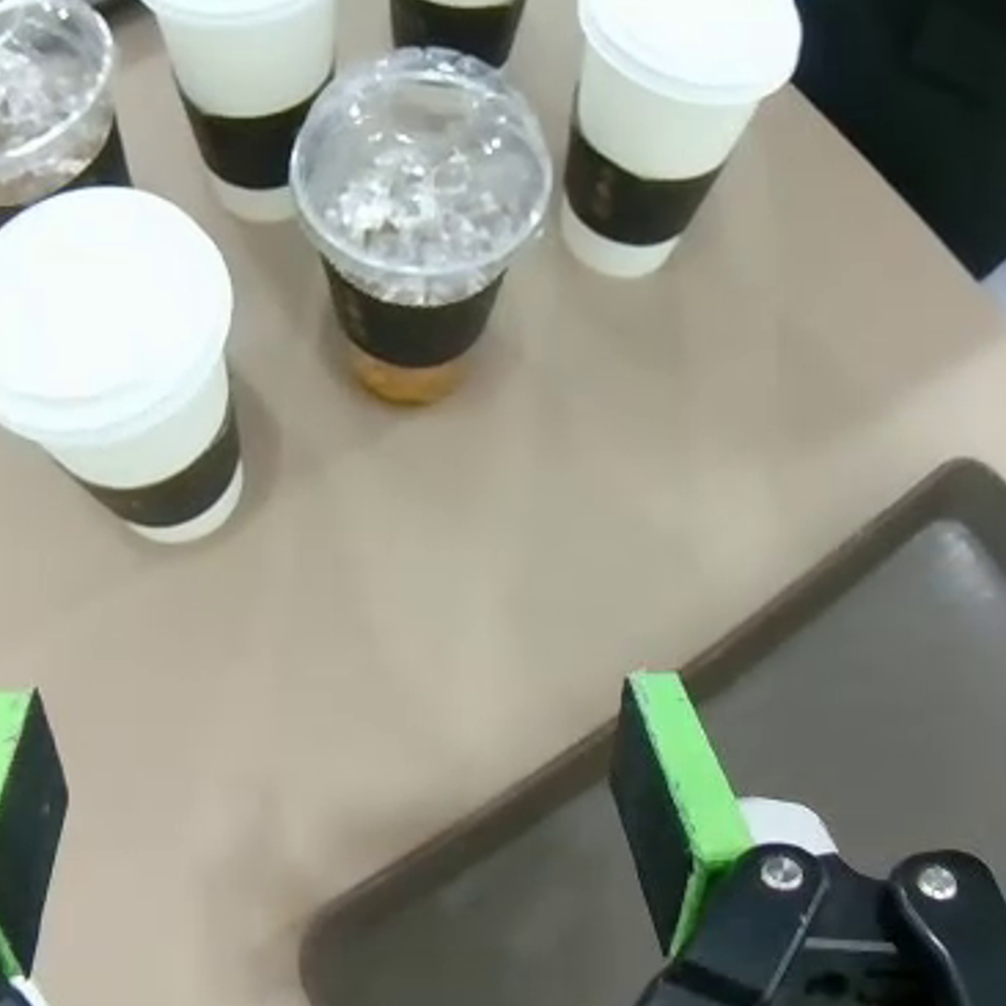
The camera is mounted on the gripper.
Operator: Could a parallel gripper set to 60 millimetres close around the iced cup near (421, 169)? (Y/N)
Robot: N
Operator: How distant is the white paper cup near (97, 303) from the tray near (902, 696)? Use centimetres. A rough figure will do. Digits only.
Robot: 38
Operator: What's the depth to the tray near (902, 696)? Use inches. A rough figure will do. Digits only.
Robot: 16
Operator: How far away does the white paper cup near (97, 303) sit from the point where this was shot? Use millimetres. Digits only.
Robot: 289
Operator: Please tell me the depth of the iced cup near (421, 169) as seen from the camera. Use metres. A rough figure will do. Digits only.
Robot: 0.32
